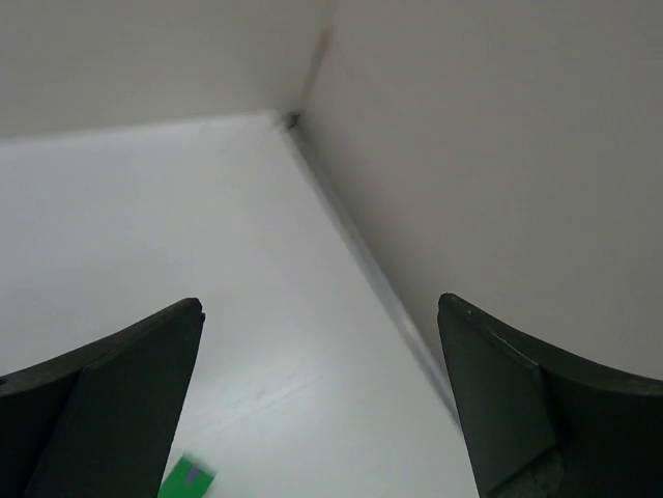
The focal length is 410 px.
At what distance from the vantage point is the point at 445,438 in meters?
0.425

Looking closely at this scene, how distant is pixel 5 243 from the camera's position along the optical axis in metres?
0.399

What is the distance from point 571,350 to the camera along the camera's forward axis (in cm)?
36.3

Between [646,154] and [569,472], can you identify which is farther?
[646,154]

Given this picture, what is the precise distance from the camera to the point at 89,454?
8.1 centimetres

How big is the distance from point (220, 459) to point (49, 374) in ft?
1.046

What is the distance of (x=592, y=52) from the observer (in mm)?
291

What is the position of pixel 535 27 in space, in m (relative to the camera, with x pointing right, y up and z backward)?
(0.160, 0.178, -0.321)

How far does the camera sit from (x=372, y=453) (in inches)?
15.54

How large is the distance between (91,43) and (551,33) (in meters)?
0.446

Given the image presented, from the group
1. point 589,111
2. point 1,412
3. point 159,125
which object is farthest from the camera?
point 159,125

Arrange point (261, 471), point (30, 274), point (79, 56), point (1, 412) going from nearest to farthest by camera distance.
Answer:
point (1, 412), point (261, 471), point (30, 274), point (79, 56)

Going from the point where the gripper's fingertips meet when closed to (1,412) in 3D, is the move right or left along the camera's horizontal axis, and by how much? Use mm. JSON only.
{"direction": "left", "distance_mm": 44}

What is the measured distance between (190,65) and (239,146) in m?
0.114

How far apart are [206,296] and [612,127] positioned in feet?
1.273

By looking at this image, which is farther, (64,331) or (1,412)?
(64,331)

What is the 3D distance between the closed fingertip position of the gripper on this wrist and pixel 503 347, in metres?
0.071

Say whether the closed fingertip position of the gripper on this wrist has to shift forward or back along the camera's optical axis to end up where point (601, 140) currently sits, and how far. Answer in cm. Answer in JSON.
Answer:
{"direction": "forward", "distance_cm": 15.1}

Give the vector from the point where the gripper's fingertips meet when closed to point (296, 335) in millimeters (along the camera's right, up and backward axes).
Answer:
(-34, -70, -288)

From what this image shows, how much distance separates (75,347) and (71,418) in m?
0.352

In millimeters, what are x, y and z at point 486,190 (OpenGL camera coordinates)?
(150, 60, -400)

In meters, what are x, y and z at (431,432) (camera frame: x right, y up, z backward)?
(0.102, -0.187, -0.423)

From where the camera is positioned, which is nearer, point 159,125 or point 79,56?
point 79,56

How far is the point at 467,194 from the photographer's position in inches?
16.61

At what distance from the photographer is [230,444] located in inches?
14.32

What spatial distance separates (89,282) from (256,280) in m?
0.166

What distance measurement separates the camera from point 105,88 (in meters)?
0.482
